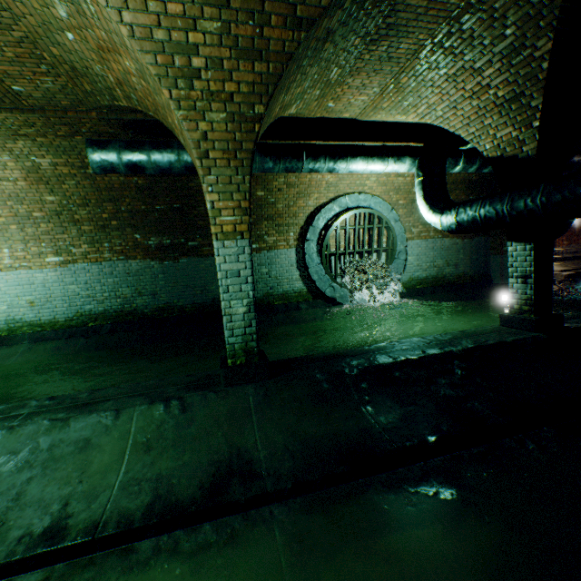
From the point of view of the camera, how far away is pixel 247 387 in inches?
140

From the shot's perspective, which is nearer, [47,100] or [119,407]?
[119,407]

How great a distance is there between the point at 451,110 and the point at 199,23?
4.37 meters

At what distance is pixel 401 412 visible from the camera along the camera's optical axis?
3266mm

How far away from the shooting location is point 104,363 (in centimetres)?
652

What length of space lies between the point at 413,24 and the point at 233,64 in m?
2.56

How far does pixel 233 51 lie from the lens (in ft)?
9.49

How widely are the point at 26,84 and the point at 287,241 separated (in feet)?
20.0

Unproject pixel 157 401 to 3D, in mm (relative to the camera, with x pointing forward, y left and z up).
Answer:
(3348, 1533, -1282)

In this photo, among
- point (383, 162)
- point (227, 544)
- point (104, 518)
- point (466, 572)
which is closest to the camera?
point (466, 572)

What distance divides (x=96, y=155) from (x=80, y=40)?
2203 millimetres

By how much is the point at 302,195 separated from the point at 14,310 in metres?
8.03

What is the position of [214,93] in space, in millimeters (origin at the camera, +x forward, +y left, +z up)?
(3066, 800, 2084)

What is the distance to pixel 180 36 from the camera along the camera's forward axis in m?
2.73

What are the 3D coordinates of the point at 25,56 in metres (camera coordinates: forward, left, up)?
(3.75, 3.41, 3.01)

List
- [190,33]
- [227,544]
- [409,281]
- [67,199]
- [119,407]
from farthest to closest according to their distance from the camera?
1. [409,281]
2. [67,199]
3. [119,407]
4. [190,33]
5. [227,544]

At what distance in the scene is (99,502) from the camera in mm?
2355

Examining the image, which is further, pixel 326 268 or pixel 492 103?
pixel 326 268

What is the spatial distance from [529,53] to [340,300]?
21.3 ft

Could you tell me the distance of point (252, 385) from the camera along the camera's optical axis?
11.8 feet

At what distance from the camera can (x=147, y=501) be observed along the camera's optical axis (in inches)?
91.9

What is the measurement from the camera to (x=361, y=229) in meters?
9.33

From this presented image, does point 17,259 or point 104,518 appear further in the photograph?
point 17,259
